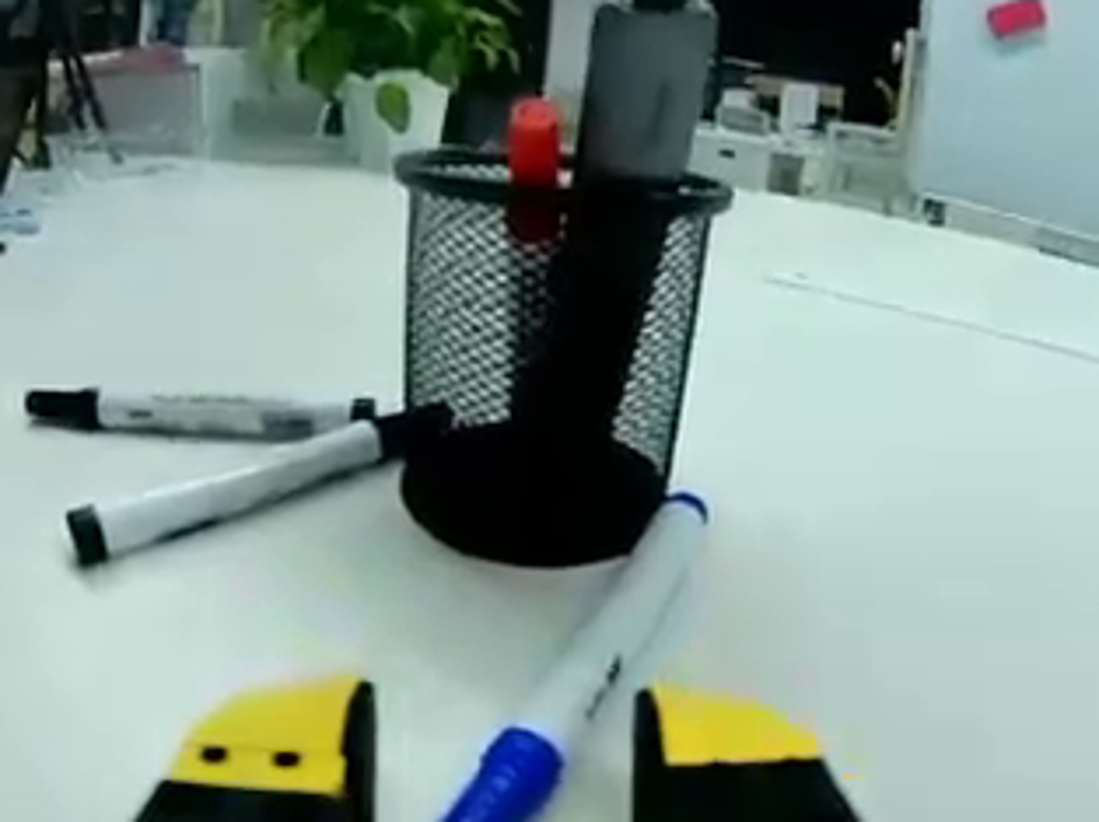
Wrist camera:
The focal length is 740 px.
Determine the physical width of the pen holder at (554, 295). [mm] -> Best guess: 70 millimeters.
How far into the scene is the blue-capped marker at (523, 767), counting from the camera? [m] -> Looks like 0.109 meters.
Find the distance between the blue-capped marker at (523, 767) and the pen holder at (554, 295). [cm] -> Around 9.7 centimeters, point to point.
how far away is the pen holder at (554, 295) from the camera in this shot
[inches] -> Maybe 6.3 inches.
